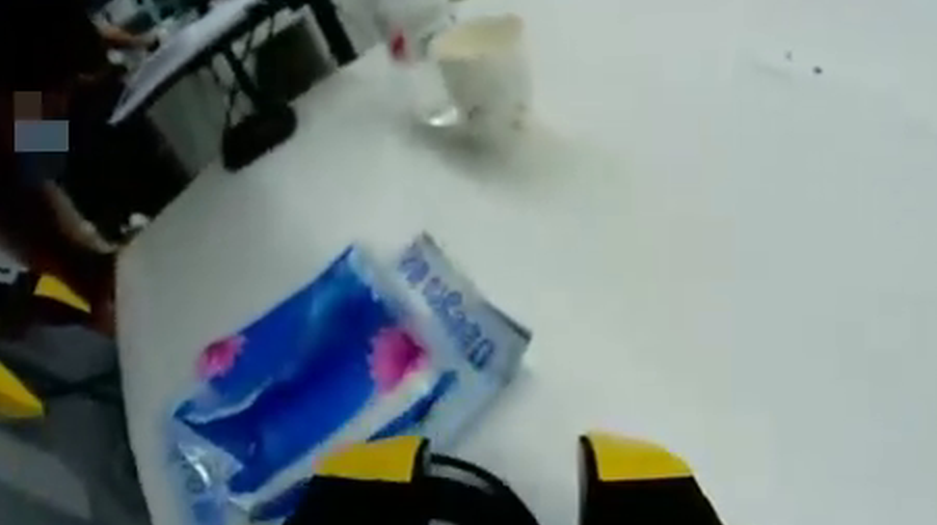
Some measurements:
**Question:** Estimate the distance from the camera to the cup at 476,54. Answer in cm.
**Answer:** 24.8 cm

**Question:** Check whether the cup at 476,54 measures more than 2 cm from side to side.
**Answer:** yes

